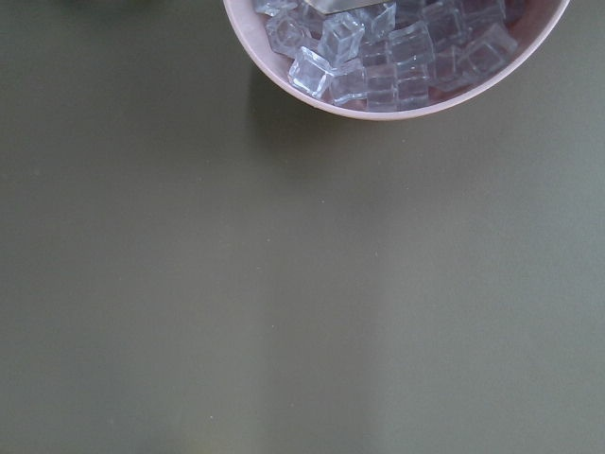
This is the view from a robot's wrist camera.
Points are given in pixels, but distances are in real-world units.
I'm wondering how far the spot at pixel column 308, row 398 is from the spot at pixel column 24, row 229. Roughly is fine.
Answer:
29 cm.
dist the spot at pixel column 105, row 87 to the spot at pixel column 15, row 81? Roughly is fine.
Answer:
9 cm.
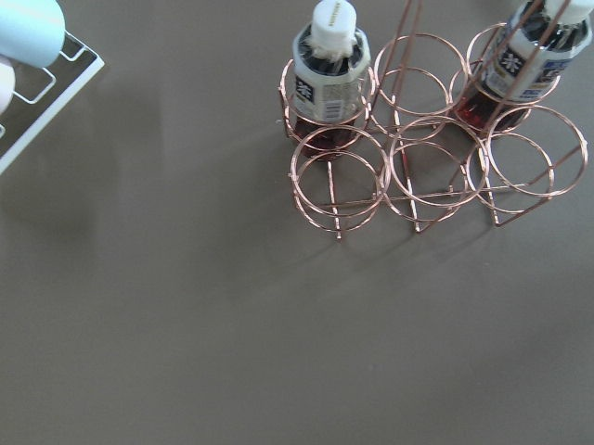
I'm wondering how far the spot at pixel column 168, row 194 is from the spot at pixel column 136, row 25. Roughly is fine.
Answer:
24 cm.
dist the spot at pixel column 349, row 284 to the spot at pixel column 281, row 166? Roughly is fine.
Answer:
16 cm.
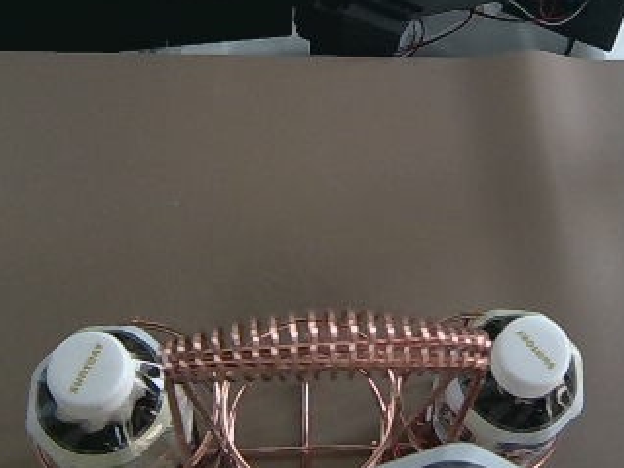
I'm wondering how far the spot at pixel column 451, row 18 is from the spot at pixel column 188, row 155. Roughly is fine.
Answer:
30 cm.
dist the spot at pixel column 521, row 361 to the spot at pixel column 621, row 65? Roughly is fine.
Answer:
38 cm.
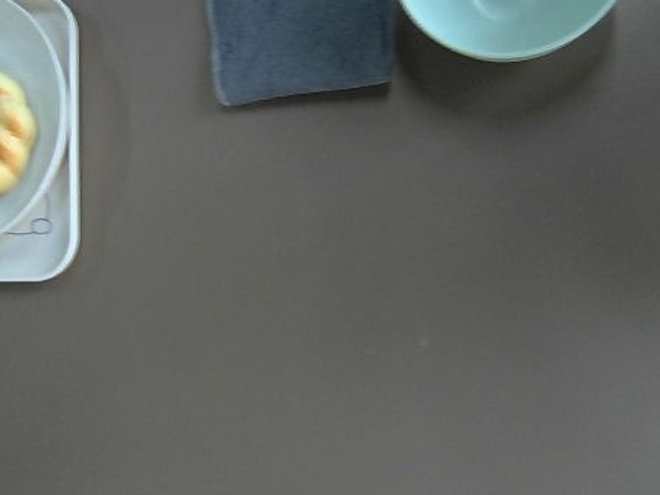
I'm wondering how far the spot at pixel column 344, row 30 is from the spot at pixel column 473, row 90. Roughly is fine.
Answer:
10 cm.
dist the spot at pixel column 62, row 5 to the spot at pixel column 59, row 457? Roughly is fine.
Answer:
36 cm.
